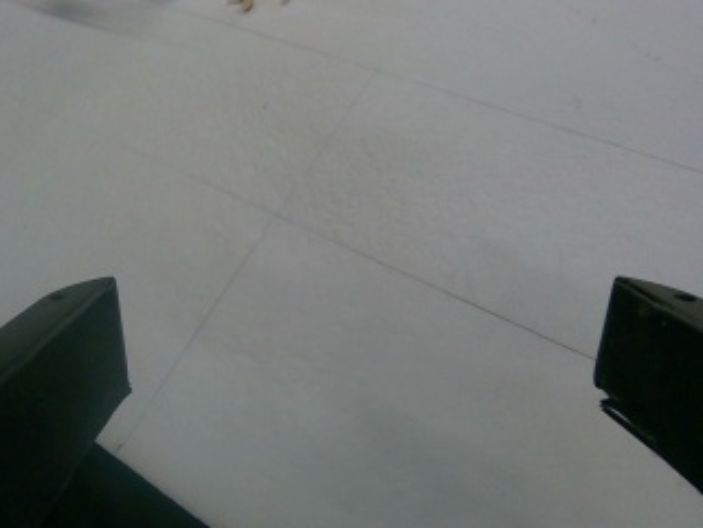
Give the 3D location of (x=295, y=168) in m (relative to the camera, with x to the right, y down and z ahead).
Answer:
(-0.025, -0.042, 0.211)

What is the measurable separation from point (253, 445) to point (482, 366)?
8.5 centimetres

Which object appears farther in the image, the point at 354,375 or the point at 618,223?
the point at 618,223

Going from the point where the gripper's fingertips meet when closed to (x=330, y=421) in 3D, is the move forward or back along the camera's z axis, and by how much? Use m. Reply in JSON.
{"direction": "forward", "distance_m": 0.053}

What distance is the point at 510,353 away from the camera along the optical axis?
173mm

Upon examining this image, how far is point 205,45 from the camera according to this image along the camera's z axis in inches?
9.81

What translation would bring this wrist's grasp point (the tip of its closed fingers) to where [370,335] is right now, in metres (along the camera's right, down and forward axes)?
(0.006, 0.020, 0.065)

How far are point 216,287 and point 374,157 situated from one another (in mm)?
88

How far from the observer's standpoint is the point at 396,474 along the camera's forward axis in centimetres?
15.8

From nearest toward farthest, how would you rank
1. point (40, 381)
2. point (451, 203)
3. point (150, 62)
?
point (40, 381), point (451, 203), point (150, 62)

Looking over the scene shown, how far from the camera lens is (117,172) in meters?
0.216

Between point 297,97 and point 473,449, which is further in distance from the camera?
point 297,97

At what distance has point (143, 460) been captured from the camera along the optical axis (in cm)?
16.3

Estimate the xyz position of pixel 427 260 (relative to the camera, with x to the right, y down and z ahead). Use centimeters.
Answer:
(2.9, -0.1, 19.0)

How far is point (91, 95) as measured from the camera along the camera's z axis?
0.239m

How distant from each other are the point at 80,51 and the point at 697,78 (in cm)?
30.8

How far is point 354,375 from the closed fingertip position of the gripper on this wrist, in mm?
68

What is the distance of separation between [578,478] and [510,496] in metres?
0.022

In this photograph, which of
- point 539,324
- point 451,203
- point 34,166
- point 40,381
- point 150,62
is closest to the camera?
point 40,381

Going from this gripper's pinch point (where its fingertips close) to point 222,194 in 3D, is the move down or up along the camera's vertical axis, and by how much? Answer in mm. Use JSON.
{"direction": "up", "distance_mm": 37}

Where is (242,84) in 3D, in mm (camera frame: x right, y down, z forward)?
(-55, -90, 235)

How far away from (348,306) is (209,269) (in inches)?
2.33

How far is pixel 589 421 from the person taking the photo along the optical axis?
163 mm

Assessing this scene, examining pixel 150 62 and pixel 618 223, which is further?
pixel 150 62

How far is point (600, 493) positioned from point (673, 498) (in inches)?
0.82

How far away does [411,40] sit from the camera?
24.1 centimetres

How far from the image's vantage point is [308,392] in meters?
0.170
